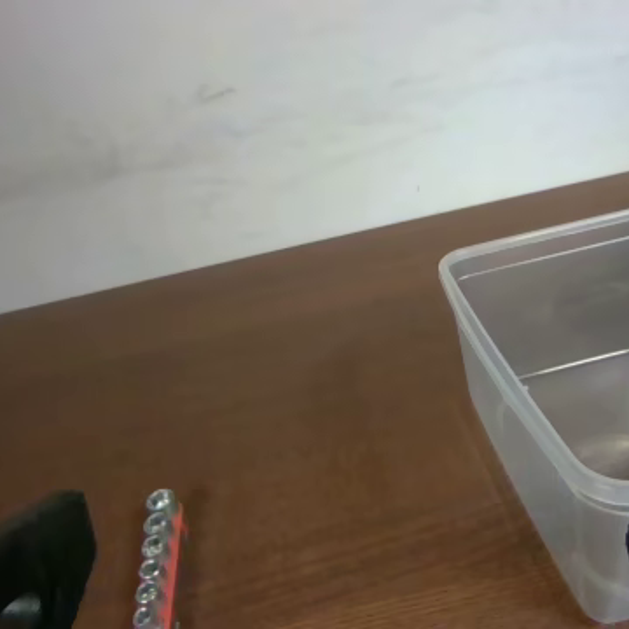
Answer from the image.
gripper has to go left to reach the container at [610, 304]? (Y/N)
N

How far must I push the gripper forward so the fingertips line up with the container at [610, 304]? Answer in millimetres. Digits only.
251

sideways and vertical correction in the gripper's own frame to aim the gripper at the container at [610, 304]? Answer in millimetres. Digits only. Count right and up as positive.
[154, -78]

